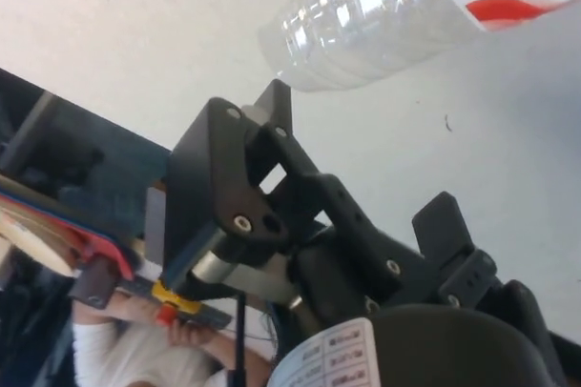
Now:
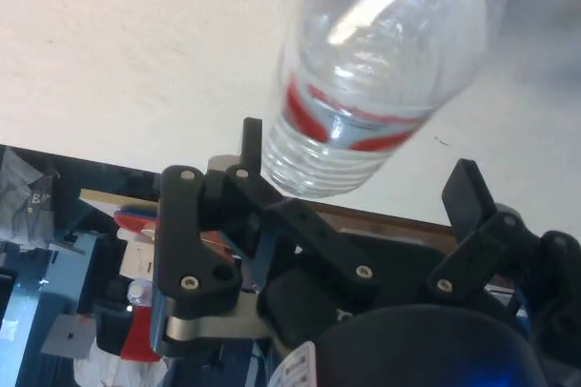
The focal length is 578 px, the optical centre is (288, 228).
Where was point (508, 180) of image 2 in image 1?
[473, 192]
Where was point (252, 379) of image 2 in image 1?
out of view
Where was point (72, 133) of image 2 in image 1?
[6, 16]
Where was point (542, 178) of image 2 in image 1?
[509, 195]
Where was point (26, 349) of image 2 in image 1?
out of view
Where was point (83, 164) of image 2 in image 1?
out of view
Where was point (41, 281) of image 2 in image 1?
out of view
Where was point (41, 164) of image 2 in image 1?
out of view
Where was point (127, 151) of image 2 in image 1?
[63, 60]
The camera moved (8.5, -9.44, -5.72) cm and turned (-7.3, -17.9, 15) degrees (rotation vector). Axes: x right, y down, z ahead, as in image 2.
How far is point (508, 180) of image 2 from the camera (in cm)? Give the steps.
Same point in image 1: (473, 192)
Lens distortion: small
With the camera's turn undone = (473, 192) rotated by (7.3, 17.9, -15) degrees = (677, 22)
Parallax in x = 677 - 508 = 169 px
Pixels from centre = 677 - 288 = 389 px
Depth = (focal length · move right - pixels from centre · move ahead) / parallax = (578 · 8.5 - 389 · (-5.72)) / 169 = (4913 - (-2225.08)) / 169 = 7138.08 / 169 = 42.2 cm
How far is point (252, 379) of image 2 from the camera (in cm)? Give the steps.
Same point in image 1: out of view, so can't triangulate
Estimated depth ≈ 481.6 cm
